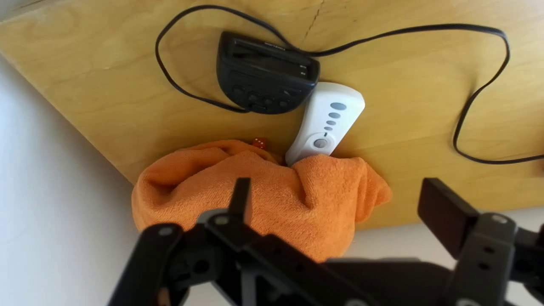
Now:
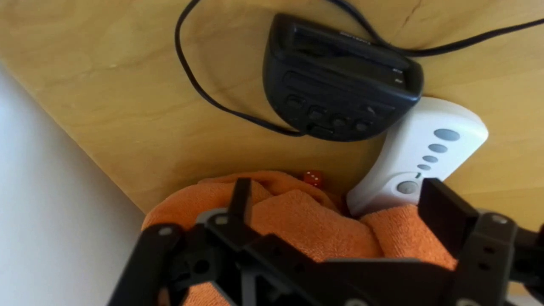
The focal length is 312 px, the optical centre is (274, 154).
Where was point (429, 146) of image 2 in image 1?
[329, 114]
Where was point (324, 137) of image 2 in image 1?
[261, 111]
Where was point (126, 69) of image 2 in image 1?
[117, 69]
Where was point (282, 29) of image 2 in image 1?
[226, 42]
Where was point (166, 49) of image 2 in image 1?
[147, 55]
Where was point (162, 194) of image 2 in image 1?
[145, 164]
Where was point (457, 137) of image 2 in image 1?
[345, 107]
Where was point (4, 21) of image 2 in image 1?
[23, 38]
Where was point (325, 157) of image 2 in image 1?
[266, 127]
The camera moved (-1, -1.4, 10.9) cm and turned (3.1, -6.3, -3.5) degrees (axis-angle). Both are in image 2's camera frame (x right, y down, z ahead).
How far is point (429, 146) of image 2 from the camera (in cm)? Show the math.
In image 1: (329, 114)
Lens distortion: small
Corrected for the turn = (329, 114) rotated by (-3.1, 6.3, 3.5) degrees = (367, 135)
Shift in x = 367 − 429 = -62 px
Pixels from centre = 367 − 274 = 93 px
Depth = (focal length × move right − pixels from centre × move ahead) / shift = (312 × (-1) − 93 × 10.9) / (-62) = (-312 − 1013.7) / (-62) = -1325.7 / (-62) = 21.4 cm
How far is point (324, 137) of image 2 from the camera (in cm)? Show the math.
In image 1: (261, 111)
Lens distortion: small
Corrected for the turn = (261, 111) rotated by (-3.1, 6.3, 3.5) degrees = (297, 128)
Shift in x = 297 − 324 = -27 px
Pixels from centre = 297 − 274 = 23 px
Depth = (focal length × move right − pixels from centre × move ahead) / shift = (312 × (-1) − 23 × 10.9) / (-27) = (-312 − 250.7) / (-27) = -562.7 / (-27) = 20.8 cm
